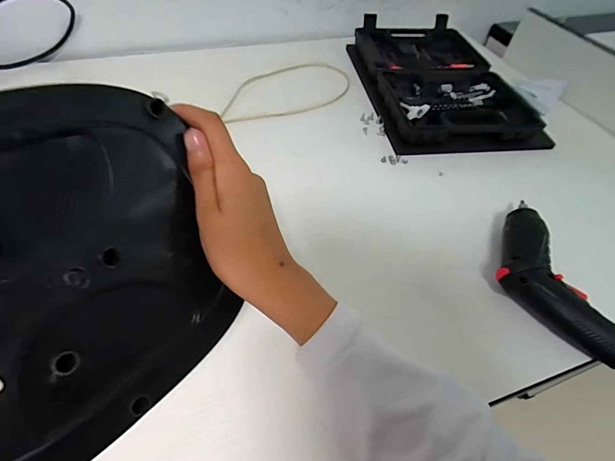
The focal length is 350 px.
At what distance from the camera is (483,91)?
1.917 feet

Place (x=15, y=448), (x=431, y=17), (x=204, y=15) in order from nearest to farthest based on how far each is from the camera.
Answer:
(x=15, y=448) < (x=204, y=15) < (x=431, y=17)

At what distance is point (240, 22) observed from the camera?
652mm

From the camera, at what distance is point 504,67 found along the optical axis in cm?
72.3

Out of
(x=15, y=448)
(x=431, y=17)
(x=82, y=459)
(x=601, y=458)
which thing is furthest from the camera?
(x=601, y=458)

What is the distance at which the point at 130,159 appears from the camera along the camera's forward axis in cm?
20.5

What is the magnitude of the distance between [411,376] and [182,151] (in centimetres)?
20.4

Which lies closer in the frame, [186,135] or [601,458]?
[186,135]

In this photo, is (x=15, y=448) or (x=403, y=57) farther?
(x=403, y=57)

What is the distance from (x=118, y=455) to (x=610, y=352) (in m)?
0.409

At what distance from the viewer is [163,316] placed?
21.8 centimetres

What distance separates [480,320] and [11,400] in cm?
36.6

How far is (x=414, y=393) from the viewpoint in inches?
8.47

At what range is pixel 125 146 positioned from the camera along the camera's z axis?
203mm

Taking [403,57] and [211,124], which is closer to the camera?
[211,124]

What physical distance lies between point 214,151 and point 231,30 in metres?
0.554

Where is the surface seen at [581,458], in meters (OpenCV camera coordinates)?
(0.876, 0.729, 1.119)

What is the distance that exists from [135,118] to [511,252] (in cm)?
35.7

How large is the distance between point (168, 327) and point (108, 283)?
0.155 ft

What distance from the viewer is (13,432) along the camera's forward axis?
163mm

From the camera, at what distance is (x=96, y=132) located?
0.192 meters

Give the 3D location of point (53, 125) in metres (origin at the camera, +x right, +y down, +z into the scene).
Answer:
(-0.130, -0.053, 0.177)

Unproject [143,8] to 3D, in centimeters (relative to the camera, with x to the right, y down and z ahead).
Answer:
(-29.4, -39.9, 62.5)
